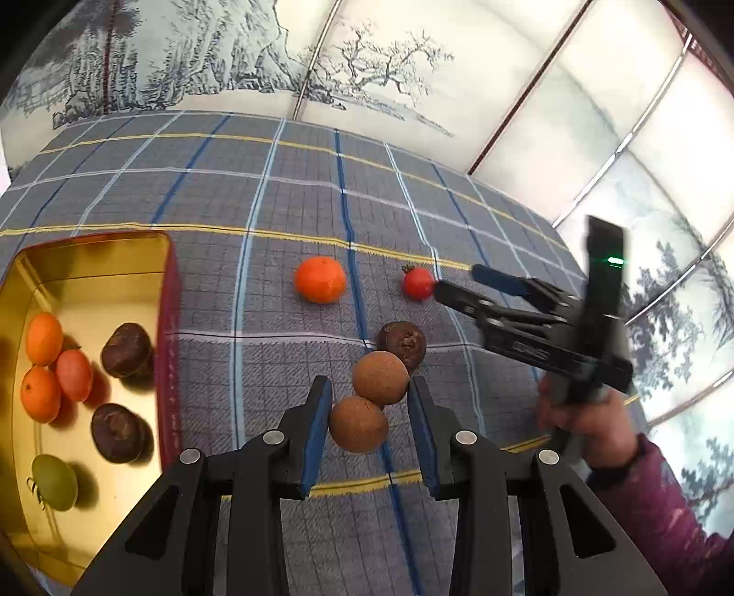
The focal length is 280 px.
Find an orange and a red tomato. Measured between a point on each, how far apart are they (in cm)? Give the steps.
Orange: pixel (319, 280), depth ≈ 21.1 cm
Red tomato: pixel (419, 280), depth ≈ 26.4 cm
Offset in the image plane ≈ 8.5 cm
Depth offset = 26.4 − 21.1 = 5.3 cm
Straight-line distance = √(offset in the image plane² + depth offset²) = √(8.5² + 5.3²) = 10.0 cm
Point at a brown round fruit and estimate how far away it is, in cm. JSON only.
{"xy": [358, 423], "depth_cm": 10.5}
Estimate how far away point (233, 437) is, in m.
0.153
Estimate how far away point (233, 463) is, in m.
0.068
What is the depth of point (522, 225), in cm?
55.2
